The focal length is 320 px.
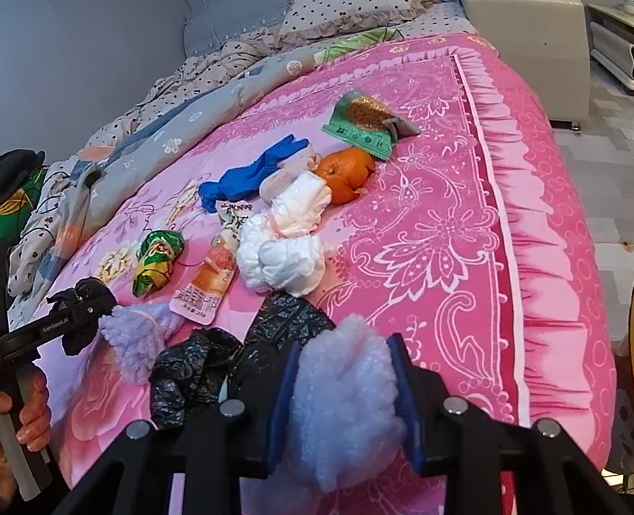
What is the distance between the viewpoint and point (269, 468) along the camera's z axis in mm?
62

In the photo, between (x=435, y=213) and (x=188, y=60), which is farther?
(x=188, y=60)

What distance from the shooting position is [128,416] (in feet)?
0.646

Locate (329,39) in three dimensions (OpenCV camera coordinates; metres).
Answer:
(0.043, -1.078, 1.311)

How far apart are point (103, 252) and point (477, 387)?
581 mm

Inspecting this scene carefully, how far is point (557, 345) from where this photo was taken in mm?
124

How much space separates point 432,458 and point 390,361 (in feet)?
0.141

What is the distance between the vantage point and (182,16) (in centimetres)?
193.0

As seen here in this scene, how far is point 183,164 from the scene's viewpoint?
1.954 feet

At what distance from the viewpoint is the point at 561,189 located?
7.89 inches

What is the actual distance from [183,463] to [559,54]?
134.7 cm

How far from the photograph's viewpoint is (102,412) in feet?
0.697

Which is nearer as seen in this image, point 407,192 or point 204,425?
point 204,425

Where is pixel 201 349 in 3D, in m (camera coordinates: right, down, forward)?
(-0.066, 0.051, 0.168)

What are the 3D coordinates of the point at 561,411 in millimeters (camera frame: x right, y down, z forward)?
(110, 70, 101)

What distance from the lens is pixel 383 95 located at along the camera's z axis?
1.335 ft

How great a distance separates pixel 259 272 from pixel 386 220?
99mm

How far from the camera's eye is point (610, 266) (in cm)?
55.6

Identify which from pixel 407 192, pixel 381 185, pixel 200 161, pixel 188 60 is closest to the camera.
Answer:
pixel 407 192

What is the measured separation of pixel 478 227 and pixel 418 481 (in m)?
0.158

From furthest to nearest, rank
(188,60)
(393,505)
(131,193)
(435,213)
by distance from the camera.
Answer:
(188,60) > (131,193) > (435,213) > (393,505)

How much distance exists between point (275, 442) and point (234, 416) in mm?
12

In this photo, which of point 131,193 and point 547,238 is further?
point 131,193
